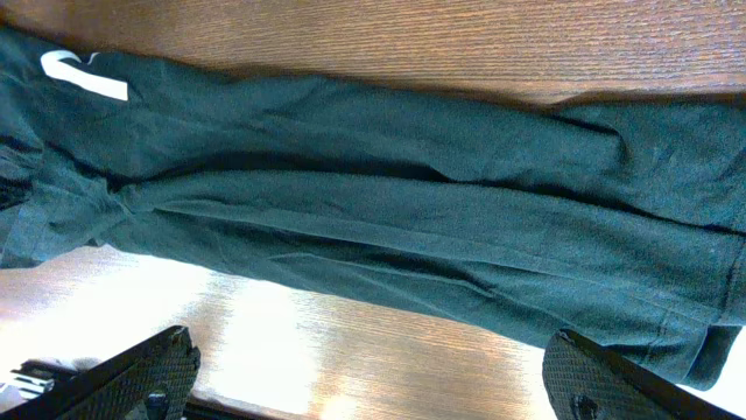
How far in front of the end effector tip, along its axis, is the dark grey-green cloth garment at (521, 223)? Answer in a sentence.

The dark grey-green cloth garment at (521, 223) lies ahead of the gripper tips, along the gripper axis, by 151 millimeters.

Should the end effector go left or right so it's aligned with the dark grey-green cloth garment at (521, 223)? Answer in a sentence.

Measured against the claw, the dark grey-green cloth garment at (521, 223) lies right.

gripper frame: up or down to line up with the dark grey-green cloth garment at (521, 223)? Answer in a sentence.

To aim directly at the dark grey-green cloth garment at (521, 223), the end effector must shift, in its own frame, down.

